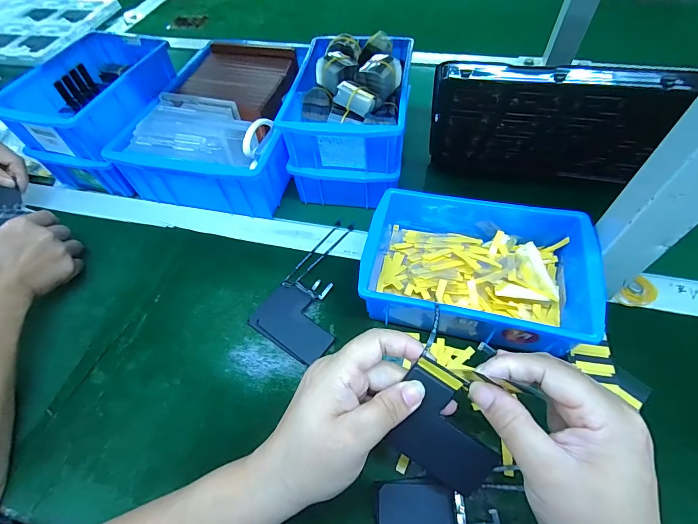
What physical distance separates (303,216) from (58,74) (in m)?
0.390

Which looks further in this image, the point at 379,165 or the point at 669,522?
the point at 379,165

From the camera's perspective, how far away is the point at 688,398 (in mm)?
299

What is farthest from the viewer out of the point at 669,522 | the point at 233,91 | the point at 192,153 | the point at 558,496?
the point at 233,91

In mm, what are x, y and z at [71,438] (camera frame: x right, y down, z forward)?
(-245, 155, 312)

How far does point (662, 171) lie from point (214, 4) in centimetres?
103.3

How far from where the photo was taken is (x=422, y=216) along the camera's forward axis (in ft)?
1.356

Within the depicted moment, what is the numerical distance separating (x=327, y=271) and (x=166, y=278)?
0.184 meters

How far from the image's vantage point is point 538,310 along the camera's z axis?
0.337m

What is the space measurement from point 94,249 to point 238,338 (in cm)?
23.7

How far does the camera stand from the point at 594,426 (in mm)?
171

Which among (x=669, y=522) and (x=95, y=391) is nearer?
(x=669, y=522)

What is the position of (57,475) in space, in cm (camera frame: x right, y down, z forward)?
(-24.3, 17.9, 29.6)

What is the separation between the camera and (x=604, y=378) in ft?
1.008

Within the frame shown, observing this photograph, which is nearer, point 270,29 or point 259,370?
point 259,370

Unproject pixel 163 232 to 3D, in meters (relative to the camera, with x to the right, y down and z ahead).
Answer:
(-0.233, -0.037, 0.444)

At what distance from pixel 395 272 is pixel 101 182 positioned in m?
0.422

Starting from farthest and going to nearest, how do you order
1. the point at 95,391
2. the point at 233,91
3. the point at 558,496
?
the point at 233,91, the point at 95,391, the point at 558,496

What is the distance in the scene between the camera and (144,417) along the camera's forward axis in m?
0.316

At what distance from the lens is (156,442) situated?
1.002 ft

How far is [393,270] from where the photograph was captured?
1.218 feet

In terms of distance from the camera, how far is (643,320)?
336 millimetres

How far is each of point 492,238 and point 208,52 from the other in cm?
51.4
